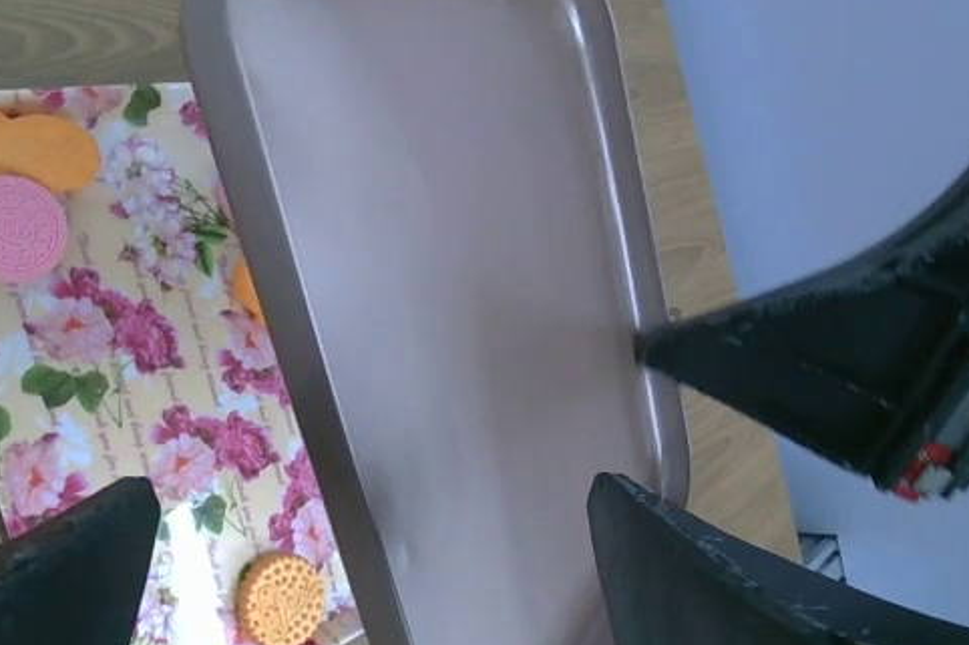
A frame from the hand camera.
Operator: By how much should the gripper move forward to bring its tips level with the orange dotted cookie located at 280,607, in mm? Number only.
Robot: 89
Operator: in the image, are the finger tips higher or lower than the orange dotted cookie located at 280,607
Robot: Higher.
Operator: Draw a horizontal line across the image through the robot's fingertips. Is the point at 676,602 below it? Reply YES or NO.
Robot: YES.
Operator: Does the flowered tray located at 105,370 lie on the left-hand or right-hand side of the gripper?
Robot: left
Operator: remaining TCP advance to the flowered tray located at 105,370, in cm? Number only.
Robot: 16.0
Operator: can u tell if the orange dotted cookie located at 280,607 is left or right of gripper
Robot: left
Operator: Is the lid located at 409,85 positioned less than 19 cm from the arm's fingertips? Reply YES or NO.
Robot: YES.
